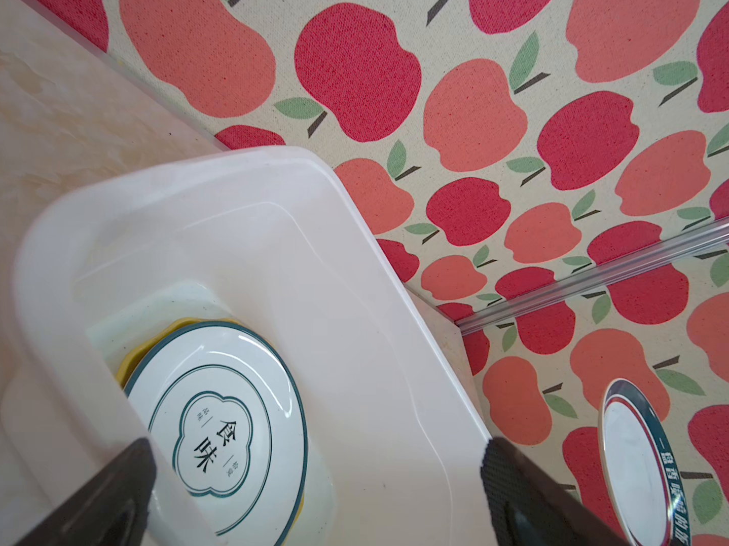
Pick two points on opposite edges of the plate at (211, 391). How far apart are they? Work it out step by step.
True span: about 18.6 cm
Opposite edges: (174, 332), (293, 519)
Span in pixels = sqrt((293 - 174)^2 + (519 - 332)^2) = 222 px
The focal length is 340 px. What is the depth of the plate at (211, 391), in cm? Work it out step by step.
Distance from the camera = focal length * true span / span in pixels = 340 * 18.6 / 222 = 28.5 cm
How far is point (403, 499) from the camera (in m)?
0.316
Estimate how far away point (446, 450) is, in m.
0.296
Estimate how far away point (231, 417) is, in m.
0.288
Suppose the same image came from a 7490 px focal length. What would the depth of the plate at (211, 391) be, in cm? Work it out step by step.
Distance from the camera = focal length * true span / span in pixels = 7490 * 18.6 / 222 = 627.5 cm
